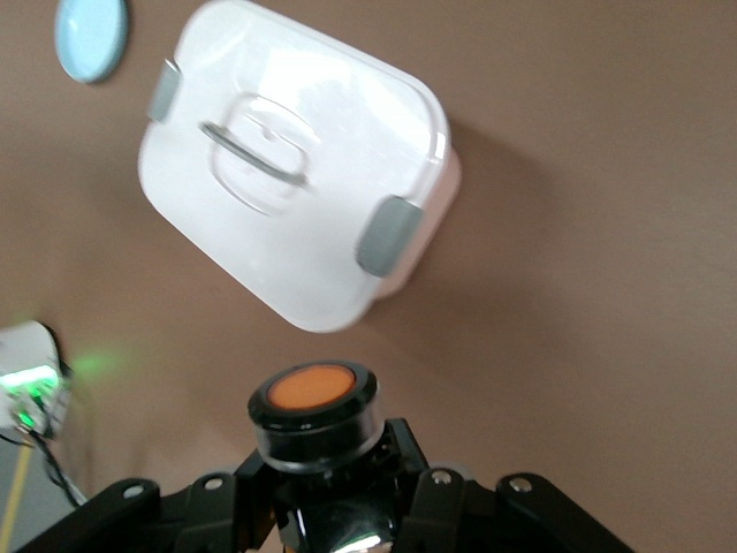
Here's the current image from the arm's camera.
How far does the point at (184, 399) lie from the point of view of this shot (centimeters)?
70.3cm
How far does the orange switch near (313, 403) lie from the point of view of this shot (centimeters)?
11.7cm
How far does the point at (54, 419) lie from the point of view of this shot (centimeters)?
87.4cm
